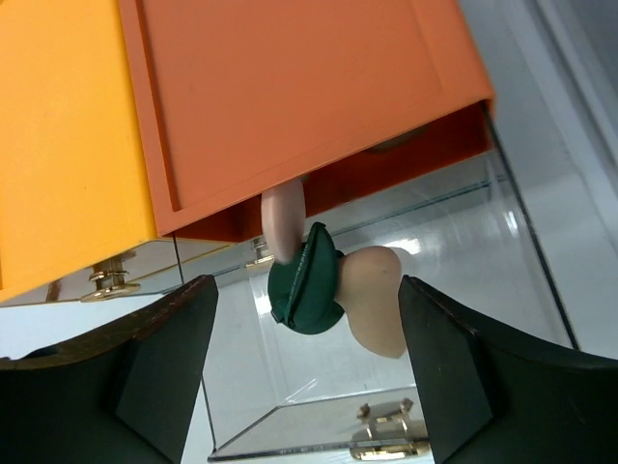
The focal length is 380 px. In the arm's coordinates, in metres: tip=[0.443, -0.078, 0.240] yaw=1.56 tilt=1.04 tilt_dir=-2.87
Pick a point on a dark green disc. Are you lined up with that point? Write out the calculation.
Dark green disc: pixel (304, 290)
Where the gripper would land, going straight down: (341, 282)
Error right in the picture: about -0.020 m
Error up in the picture: about -0.004 m
Picture right, in the arm's axes = (cos(yaw), sin(yaw)) = (cos(1.56), sin(1.56)) = (0.011, 1.000)
Picture up, in the arm's axes = (-sin(yaw), cos(yaw)) = (-1.000, 0.011)
Move = error right * picture right + error up * picture up = -0.020 * (0.011, 1.000) + (-0.004) * (-1.000, 0.011) = (0.004, -0.020) m
Target = tip + move = (0.443, -0.078) + (0.004, -0.020) = (0.447, -0.098) m
Distance to move = sqrt(0.004^2 + (-0.020)^2) = 0.02040 m
Lined up (within 0.02 m)? 0.02040 >= 0.02, so no
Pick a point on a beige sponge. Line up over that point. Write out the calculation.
Beige sponge: pixel (379, 301)
Where the gripper would land, going straight down: (341, 282)
Error right in the picture: about 0.018 m
Error up in the picture: about -0.009 m
Picture right, in the arm's axes = (cos(yaw), sin(yaw)) = (cos(1.56), sin(1.56)) = (0.011, 1.000)
Picture up, in the arm's axes = (-sin(yaw), cos(yaw)) = (-1.000, 0.011)
Move = error right * picture right + error up * picture up = 0.018 * (0.011, 1.000) + (-0.009) * (-1.000, 0.011) = (0.009, 0.018) m
Target = tip + move = (0.443, -0.078) + (0.009, 0.018) = (0.452, -0.060) m
Distance to move = sqrt(0.009^2 + 0.018^2) = 0.02012 m
Already lined up (within 0.02 m)? 0.02012 >= 0.02, so no
